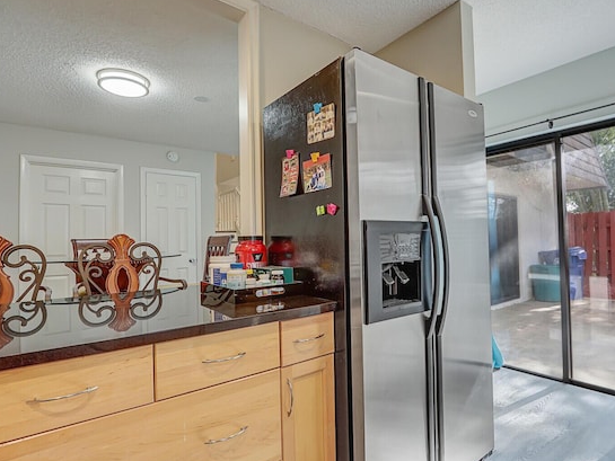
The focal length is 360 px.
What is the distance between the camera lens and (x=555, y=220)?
9.84 ft

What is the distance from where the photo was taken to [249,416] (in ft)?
4.01

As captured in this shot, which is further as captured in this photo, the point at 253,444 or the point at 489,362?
the point at 489,362

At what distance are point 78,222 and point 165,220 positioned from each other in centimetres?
103

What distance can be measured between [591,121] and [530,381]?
214cm

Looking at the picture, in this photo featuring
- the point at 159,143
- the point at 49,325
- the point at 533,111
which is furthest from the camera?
the point at 159,143

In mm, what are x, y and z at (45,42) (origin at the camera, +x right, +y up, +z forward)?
(-1803, 1301, 2520)

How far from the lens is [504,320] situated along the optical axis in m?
3.46

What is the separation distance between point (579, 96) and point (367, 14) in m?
1.83

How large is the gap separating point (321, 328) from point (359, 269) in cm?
28

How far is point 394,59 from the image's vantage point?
8.43ft

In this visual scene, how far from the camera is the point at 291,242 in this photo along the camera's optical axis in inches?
68.0

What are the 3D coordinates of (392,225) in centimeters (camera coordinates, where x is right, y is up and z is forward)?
(35, 2, 145)

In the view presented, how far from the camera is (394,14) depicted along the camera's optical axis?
7.37ft

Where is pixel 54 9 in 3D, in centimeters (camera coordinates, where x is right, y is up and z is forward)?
(-150, 132, 217)

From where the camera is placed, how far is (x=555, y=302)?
3.04 metres

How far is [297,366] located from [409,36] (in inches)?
90.4

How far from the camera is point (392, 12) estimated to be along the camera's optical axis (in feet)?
7.32

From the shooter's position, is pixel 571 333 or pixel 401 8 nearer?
pixel 401 8

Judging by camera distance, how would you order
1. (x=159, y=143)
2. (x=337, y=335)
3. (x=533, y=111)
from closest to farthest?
1. (x=337, y=335)
2. (x=533, y=111)
3. (x=159, y=143)

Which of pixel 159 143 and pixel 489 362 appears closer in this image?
pixel 489 362

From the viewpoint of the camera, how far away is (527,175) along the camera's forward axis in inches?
127

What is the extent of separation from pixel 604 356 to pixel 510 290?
87 centimetres
